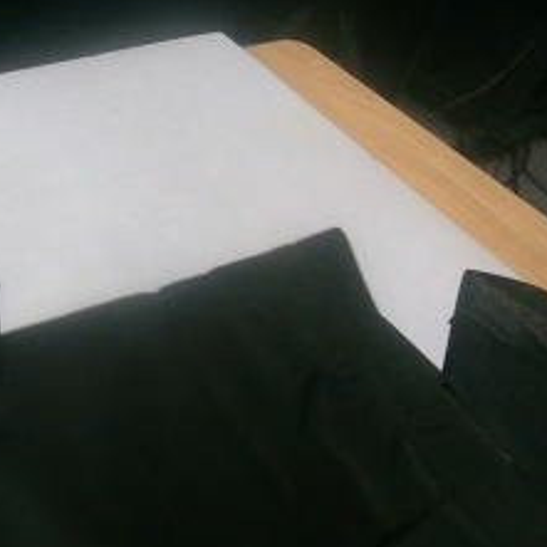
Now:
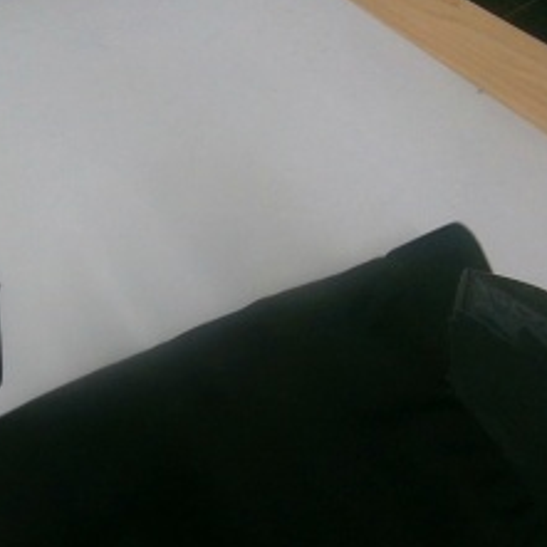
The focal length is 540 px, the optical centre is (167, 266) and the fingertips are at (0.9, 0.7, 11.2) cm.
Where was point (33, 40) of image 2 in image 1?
[71, 99]
